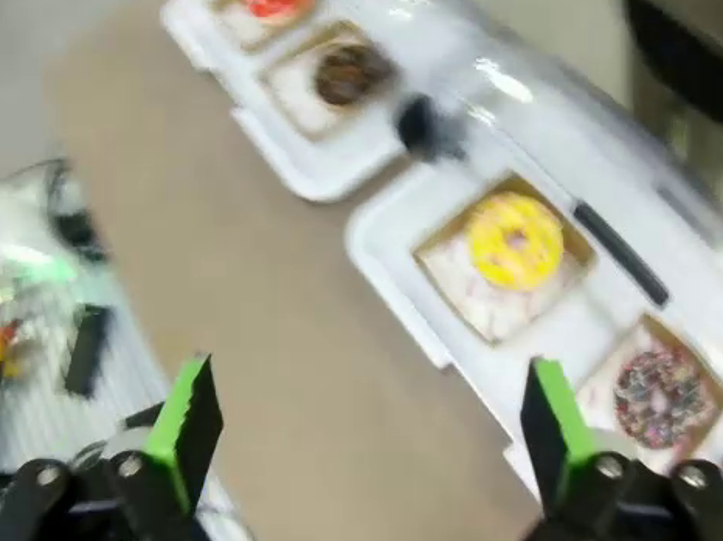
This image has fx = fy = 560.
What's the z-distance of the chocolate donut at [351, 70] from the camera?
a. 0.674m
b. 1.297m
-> a. 0.674m
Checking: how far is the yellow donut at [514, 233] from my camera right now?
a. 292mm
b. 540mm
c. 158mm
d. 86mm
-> b. 540mm
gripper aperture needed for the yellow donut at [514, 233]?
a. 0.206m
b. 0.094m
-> b. 0.094m
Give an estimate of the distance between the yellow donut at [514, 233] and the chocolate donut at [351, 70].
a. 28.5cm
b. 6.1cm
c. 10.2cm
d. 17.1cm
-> a. 28.5cm
